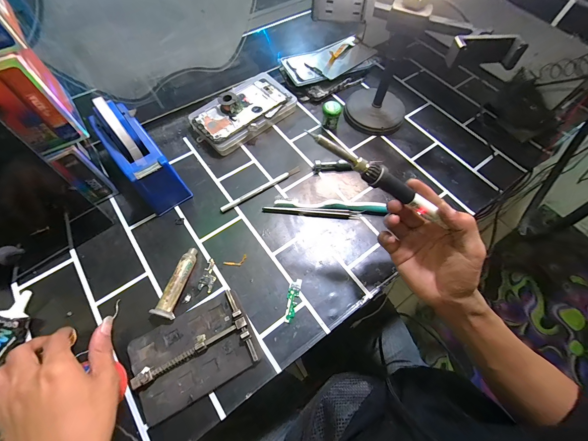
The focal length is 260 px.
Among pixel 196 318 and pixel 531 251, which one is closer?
pixel 196 318

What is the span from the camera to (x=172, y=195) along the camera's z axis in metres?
0.356

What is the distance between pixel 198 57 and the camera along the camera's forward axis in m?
0.411

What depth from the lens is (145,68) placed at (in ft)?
1.277

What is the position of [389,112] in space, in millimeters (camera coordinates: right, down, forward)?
(170, -192, 467)

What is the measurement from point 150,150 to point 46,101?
0.116 metres

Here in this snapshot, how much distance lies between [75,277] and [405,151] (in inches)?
20.41

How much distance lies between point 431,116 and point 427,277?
1.137ft

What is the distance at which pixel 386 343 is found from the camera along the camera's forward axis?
1.706 feet

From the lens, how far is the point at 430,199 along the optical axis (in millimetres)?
266

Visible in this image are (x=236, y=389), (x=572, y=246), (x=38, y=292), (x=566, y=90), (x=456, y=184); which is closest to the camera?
(x=236, y=389)

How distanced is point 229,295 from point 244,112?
29.5 centimetres

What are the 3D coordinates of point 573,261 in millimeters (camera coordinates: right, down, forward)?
(1275, 189, 1197)

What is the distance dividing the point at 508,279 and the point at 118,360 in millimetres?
1423

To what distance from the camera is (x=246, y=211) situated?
0.384m

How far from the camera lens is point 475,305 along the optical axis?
11.04 inches

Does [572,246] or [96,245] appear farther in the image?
[572,246]

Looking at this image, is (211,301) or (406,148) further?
(406,148)

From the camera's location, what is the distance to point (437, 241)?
11.49 inches

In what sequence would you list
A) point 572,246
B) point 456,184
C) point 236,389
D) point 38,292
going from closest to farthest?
point 236,389, point 38,292, point 456,184, point 572,246

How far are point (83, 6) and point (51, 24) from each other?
42mm

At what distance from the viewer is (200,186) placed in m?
0.405

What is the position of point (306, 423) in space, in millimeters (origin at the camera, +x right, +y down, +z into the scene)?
(18, 306, 394)
